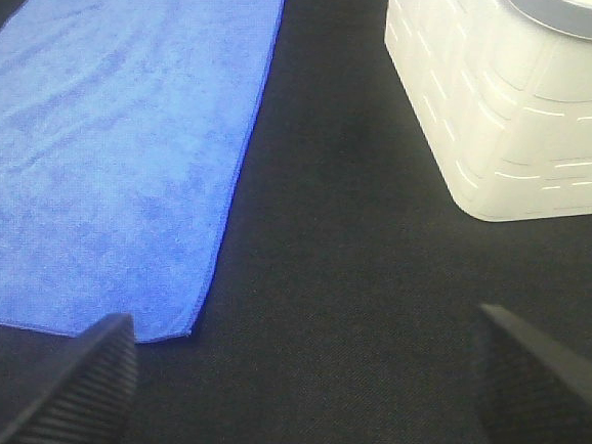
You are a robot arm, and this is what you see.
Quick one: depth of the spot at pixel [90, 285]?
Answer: About 41.2cm
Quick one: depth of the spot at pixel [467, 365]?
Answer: About 37.8cm
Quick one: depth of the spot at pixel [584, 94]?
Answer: About 32.1cm
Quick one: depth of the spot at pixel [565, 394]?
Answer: About 8.3cm
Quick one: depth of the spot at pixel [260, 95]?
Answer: About 55.6cm
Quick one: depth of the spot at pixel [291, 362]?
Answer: About 37.8cm
